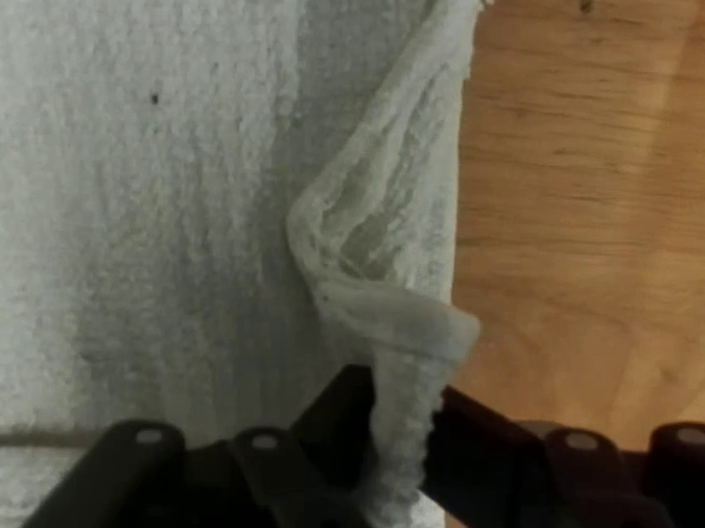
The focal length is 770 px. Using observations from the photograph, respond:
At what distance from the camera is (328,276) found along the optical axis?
167mm

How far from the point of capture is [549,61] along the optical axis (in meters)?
0.177

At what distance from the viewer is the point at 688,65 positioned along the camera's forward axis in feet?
0.621

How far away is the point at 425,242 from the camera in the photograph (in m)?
0.174

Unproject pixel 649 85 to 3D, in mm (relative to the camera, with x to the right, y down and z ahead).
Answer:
(66, -40, 188)

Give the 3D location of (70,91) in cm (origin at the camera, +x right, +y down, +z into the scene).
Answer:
(-5.4, -3.3, 14.2)

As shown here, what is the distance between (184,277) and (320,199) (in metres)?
0.034

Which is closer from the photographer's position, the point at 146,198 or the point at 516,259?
the point at 146,198

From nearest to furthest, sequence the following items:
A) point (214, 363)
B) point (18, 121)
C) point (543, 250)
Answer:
point (18, 121), point (214, 363), point (543, 250)

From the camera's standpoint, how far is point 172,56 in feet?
0.483

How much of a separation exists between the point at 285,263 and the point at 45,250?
5.2cm

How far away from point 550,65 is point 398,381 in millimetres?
79

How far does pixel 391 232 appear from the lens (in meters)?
0.171

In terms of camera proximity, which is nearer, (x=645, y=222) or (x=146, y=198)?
(x=146, y=198)

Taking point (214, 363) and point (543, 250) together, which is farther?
point (543, 250)

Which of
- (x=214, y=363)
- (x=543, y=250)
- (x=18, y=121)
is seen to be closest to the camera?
(x=18, y=121)

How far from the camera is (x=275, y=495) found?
4.11 inches

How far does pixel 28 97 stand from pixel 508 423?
0.358ft

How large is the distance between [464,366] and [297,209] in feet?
0.205

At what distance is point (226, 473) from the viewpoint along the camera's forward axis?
0.399 ft

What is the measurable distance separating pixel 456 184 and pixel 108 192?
0.254ft

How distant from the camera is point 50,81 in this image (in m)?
0.140

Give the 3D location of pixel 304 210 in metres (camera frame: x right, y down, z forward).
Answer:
(-0.011, -0.012, 0.166)
